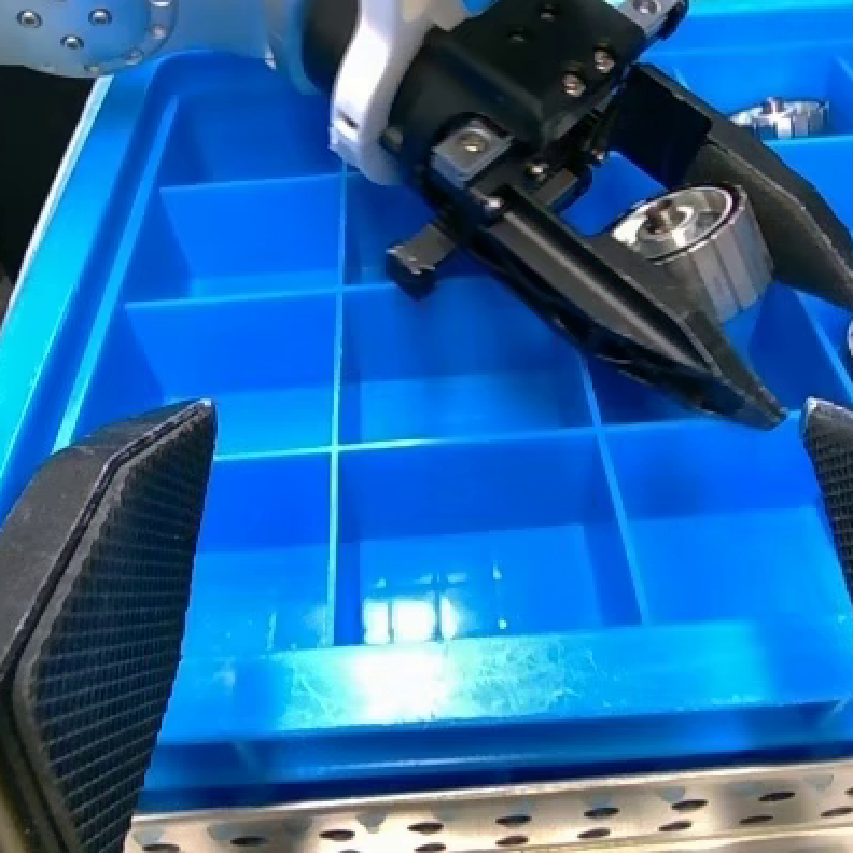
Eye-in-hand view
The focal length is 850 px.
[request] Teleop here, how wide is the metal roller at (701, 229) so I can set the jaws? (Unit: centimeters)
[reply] 3.0 cm
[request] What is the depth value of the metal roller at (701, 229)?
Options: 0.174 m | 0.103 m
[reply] 0.174 m
